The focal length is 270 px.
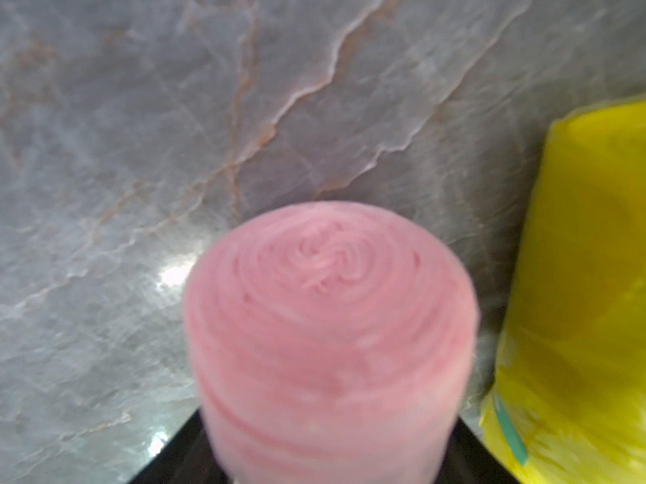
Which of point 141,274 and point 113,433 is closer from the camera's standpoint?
point 141,274

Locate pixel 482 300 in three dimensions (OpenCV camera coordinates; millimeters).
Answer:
(52, 18, 89)

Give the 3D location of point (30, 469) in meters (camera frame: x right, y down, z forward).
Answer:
(-0.128, 0.093, 0.120)

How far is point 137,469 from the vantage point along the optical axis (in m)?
0.13

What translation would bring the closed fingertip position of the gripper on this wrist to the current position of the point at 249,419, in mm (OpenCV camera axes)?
(-15, -15, -41)

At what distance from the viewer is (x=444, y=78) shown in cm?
5.6

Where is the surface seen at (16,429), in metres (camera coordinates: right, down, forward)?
(-0.118, 0.067, 0.105)

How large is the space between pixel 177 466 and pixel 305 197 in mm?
63

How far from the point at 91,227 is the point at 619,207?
0.11 metres

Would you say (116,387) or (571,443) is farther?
(116,387)

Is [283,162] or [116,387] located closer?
[283,162]

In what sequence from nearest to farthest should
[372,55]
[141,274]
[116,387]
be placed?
[372,55] < [141,274] < [116,387]

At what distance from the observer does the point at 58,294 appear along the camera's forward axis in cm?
7.5

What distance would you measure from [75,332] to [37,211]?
0.128 feet

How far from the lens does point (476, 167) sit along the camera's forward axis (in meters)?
0.07

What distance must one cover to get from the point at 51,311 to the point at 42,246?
0.072 ft

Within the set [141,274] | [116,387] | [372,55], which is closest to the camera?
[372,55]

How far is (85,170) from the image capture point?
59 millimetres

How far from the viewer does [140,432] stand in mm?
112

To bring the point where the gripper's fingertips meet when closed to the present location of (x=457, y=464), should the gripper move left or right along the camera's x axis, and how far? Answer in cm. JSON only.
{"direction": "right", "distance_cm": 2.9}

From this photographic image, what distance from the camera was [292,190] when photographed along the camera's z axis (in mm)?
66

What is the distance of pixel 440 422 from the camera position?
2.45 inches

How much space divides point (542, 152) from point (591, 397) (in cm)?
5.1

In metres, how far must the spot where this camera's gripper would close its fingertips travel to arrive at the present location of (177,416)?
0.06

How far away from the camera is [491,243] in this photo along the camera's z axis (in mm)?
78

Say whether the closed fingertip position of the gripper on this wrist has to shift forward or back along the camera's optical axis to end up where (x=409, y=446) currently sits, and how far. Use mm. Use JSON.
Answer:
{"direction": "back", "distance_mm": 40}

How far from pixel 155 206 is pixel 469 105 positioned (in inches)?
2.97
